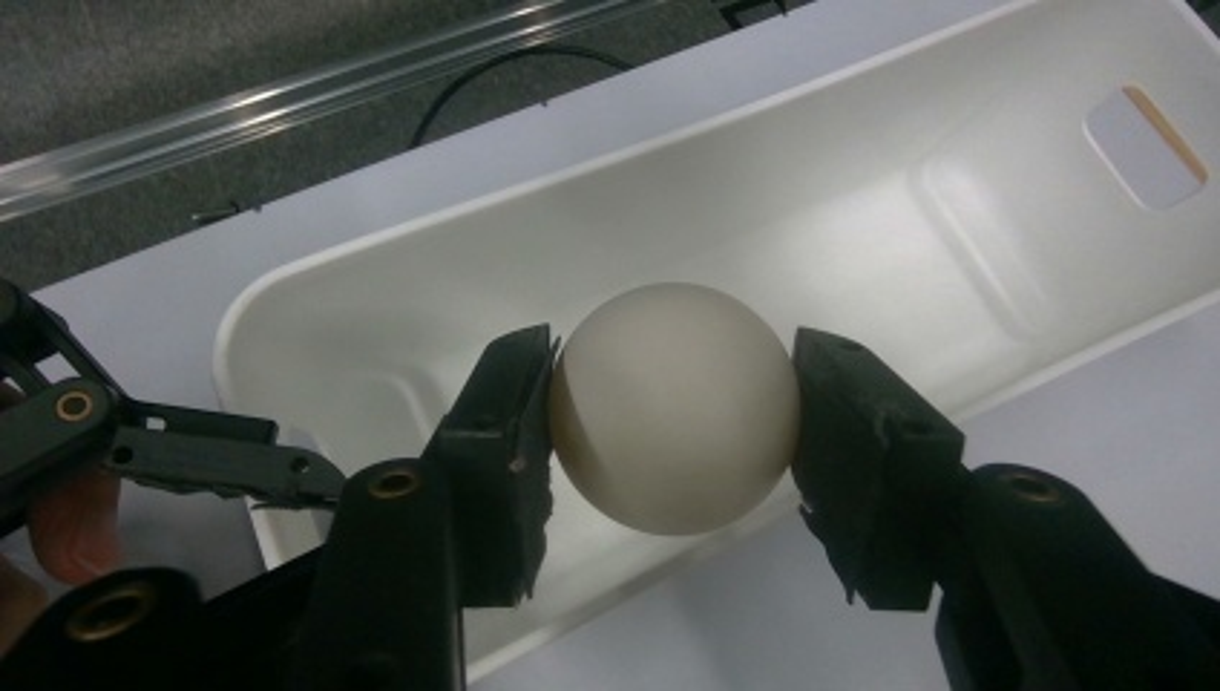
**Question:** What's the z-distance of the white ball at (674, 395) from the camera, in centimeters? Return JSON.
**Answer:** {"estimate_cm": 8.6}

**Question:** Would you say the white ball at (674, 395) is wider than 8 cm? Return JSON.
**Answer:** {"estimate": false}

